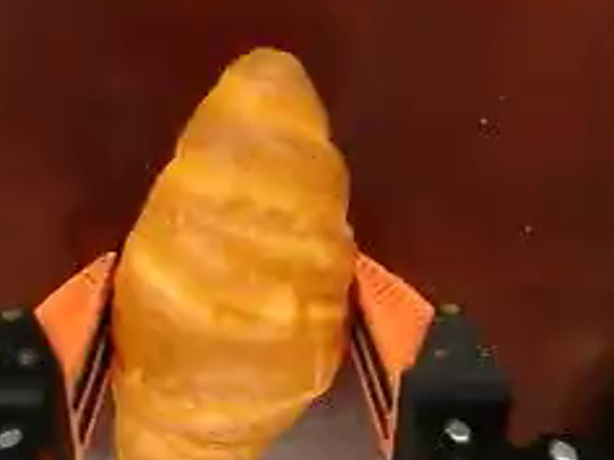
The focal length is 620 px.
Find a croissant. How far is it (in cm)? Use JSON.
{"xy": [235, 274], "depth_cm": 15.6}
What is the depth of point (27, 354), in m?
0.131
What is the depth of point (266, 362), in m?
0.160
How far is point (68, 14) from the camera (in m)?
0.178
